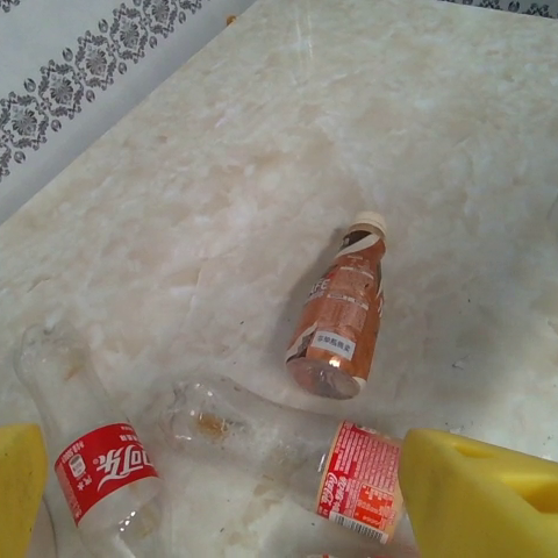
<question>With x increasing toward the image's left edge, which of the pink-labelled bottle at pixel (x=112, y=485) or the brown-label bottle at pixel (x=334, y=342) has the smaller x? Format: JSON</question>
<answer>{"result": "the brown-label bottle"}</answer>
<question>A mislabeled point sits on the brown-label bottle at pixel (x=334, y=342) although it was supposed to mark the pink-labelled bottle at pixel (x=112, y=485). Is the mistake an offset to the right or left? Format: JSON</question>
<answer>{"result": "right"}</answer>
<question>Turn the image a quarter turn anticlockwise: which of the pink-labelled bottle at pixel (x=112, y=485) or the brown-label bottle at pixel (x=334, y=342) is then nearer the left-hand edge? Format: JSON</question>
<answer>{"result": "the brown-label bottle"}</answer>
